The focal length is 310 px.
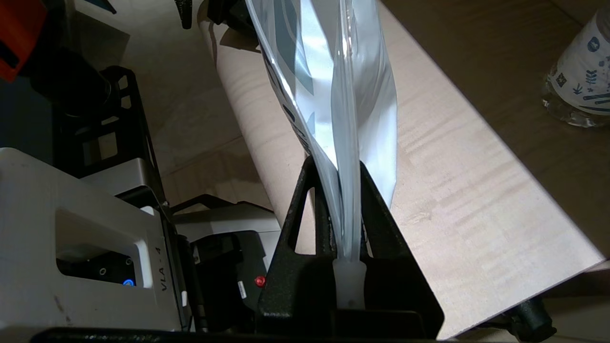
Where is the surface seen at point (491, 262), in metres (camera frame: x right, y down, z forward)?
(0.142, 0.071, 0.232)

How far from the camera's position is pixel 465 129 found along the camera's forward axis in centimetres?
28.1

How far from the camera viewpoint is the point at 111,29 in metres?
1.71

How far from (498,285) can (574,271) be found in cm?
5.5

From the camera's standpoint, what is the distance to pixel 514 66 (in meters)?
0.30

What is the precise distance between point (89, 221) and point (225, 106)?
109.5 cm

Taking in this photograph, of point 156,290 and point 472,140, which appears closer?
point 472,140

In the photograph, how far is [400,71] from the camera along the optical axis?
31.8 centimetres

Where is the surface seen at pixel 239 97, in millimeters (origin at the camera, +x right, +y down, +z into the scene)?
(-73, -82, 344)

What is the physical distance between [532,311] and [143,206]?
18.54 inches

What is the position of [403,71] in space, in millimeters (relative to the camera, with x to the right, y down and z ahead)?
(101, -103, 317)

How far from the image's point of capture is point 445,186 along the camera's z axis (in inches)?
10.30

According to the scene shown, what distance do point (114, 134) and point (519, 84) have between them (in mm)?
577

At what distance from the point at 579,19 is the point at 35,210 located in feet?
1.73

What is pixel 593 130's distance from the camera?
10.34 inches

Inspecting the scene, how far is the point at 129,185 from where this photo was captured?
0.46 m

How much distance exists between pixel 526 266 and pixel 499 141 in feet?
0.35

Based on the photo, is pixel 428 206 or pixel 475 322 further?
pixel 428 206

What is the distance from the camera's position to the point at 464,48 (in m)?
0.32

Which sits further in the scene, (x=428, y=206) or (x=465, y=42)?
(x=465, y=42)

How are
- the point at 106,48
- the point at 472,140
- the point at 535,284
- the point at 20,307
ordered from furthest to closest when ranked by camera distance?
the point at 106,48
the point at 472,140
the point at 535,284
the point at 20,307

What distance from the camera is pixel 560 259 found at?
0.23 metres

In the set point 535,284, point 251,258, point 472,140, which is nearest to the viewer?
point 535,284
